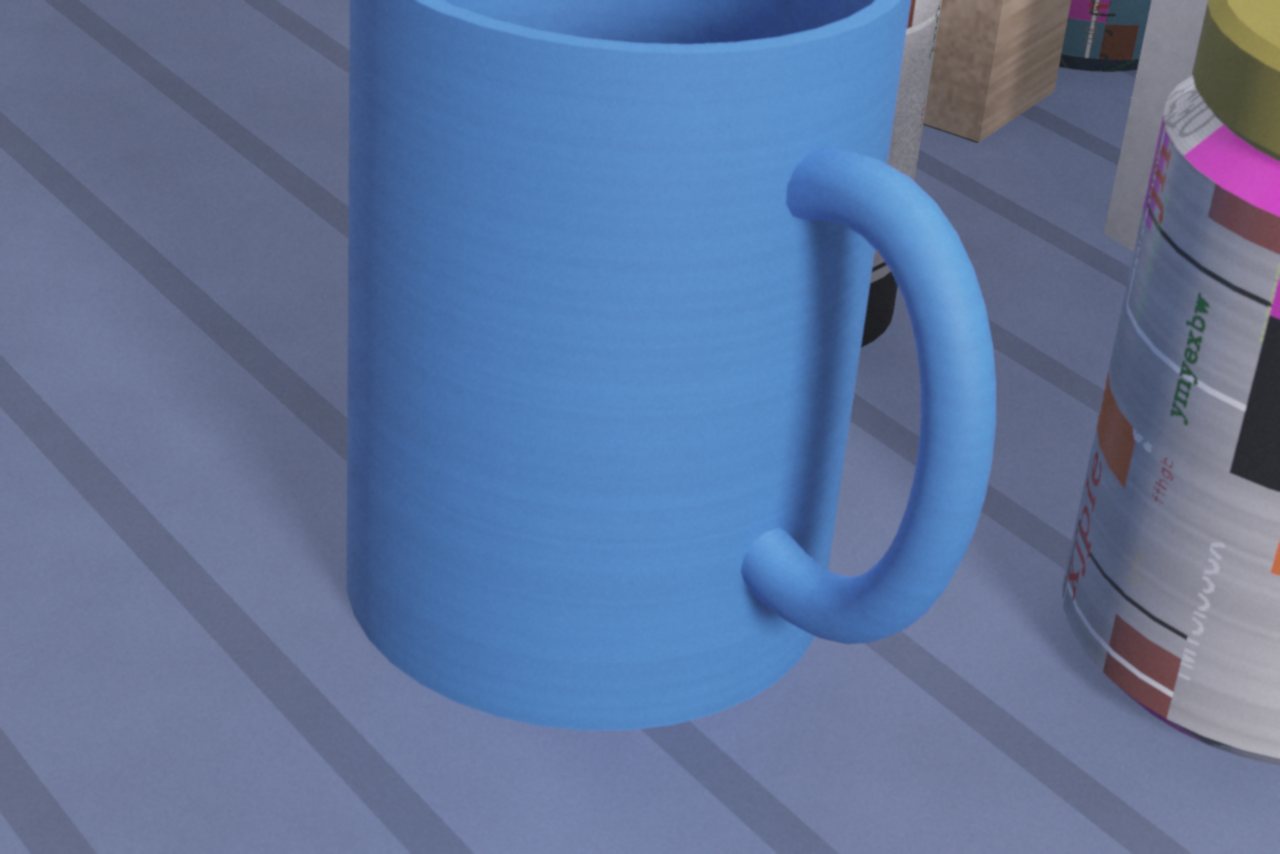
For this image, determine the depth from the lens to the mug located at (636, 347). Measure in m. 0.313
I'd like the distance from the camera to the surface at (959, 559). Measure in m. 0.312
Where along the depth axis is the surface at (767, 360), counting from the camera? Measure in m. 0.322
